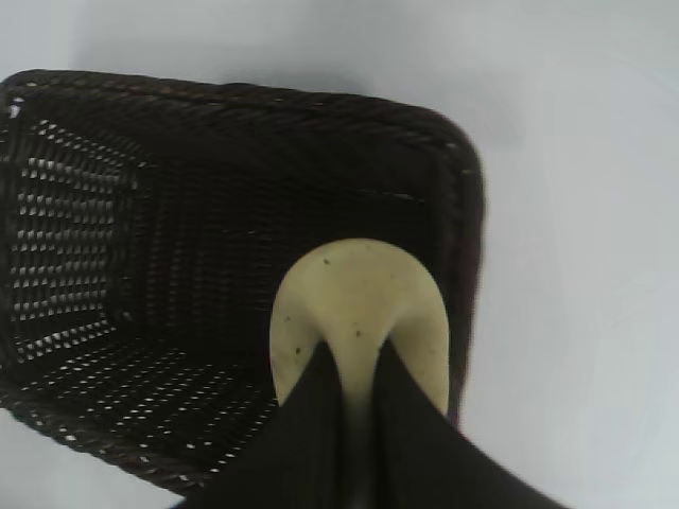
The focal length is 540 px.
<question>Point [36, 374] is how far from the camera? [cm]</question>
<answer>~32.0 cm</answer>
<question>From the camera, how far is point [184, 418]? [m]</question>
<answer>~0.290 m</answer>
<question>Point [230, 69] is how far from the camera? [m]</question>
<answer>~0.380 m</answer>
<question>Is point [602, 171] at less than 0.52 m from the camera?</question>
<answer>Yes</answer>
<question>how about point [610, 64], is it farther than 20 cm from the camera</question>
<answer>Yes</answer>
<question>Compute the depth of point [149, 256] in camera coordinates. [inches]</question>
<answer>~14.9 in</answer>
